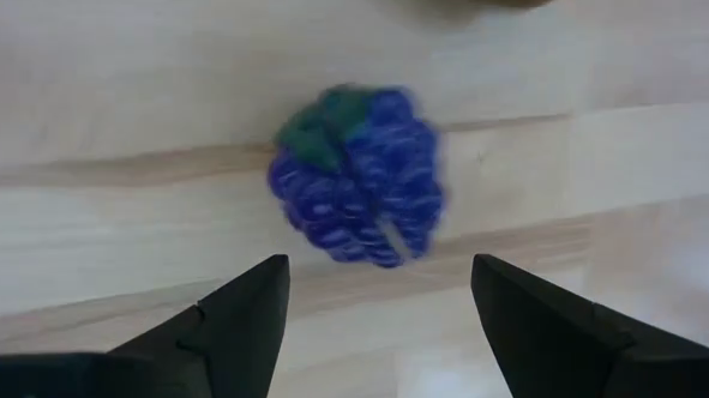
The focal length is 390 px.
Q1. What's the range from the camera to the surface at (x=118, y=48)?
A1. roughly 11.0 cm

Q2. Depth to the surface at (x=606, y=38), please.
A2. roughly 15.3 cm

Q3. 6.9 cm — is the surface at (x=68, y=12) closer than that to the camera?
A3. no

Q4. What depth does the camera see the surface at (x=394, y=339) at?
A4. roughly 16.8 cm

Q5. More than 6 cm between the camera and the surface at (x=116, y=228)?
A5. yes

